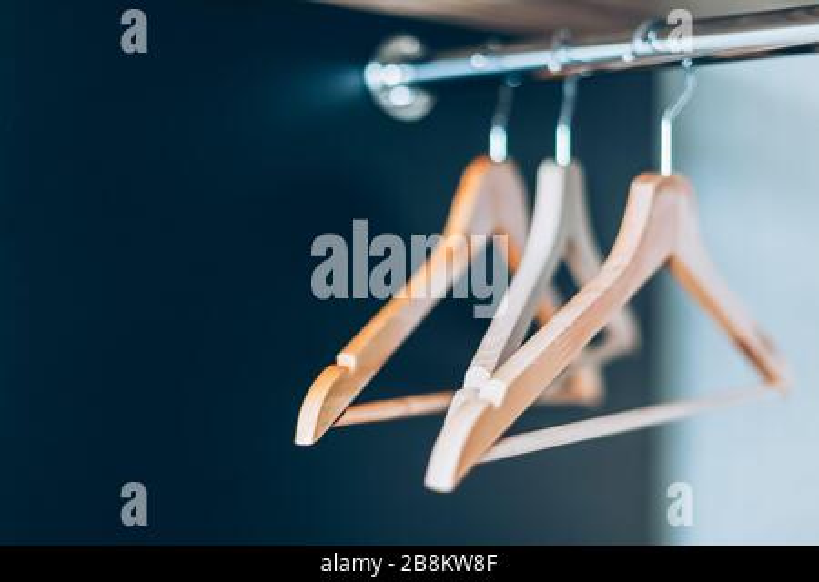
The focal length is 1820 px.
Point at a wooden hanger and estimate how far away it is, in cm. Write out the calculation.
Position in the image: (586, 317)
Edges: (426, 484), (707, 255)
Apparent size = √((707 − 426)² + (484 − 255)²) = 362 px
Actual size ≈ 20.6 cm
Depth = focal length × actual size / apparent size = 1820 × 20.6 / 362 = 103.6 cm
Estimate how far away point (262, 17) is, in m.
1.19
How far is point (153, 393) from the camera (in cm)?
114.4
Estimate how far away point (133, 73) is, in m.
1.11
